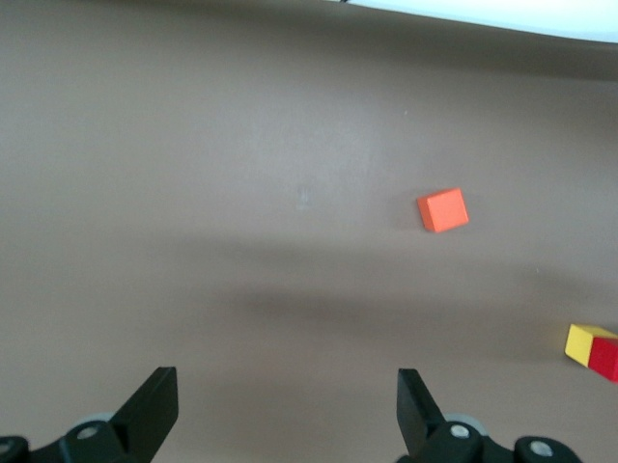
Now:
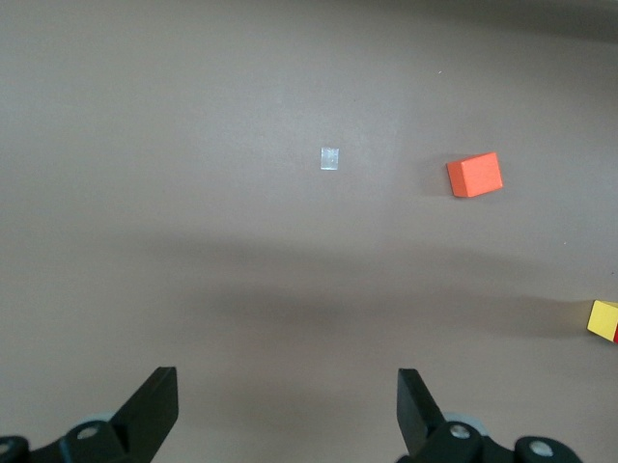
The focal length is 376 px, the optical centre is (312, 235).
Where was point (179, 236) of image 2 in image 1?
[165, 273]
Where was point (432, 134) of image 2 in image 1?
[401, 171]
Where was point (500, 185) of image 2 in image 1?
[466, 220]
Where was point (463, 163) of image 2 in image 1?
[428, 199]
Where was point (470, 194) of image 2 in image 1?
[437, 229]
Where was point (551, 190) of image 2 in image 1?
[521, 220]
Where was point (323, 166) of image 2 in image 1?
[297, 204]
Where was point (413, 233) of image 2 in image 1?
[387, 265]
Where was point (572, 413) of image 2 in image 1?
[553, 436]
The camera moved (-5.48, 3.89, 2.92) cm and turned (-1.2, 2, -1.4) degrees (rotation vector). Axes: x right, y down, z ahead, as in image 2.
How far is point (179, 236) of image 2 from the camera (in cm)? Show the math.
In image 1: (165, 273)
Lens distortion: small
Without the rotation = (165, 273) rotated by (1.2, -2, 1.4) degrees = (149, 262)
Parallax in x = 149 − 179 = -30 px
Pixels from centre = 149 − 312 = -163 px
Depth = (focal length × move right − pixels from centre × move ahead) ÷ parallax = (376 × (-5.48) − (-163) × 2.92) ÷ (-30) = (-2060.48 − (-475.96)) ÷ (-30) = -1584.52 ÷ (-30) = 52.8 cm
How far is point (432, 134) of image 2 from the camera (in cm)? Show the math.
In image 1: (401, 171)
Lens distortion: small
Without the rotation = (401, 171) rotated by (1.2, -2, 1.4) degrees = (389, 165)
Parallax in x = 389 − 432 = -43 px
Pixels from centre = 389 − 312 = 77 px
Depth = (focal length × move right − pixels from centre × move ahead) ÷ parallax = (376 × (-5.48) − 77 × 2.92) ÷ (-43) = (-2060.48 − 224.84) ÷ (-43) = -2285.32 ÷ (-43) = 53.1 cm
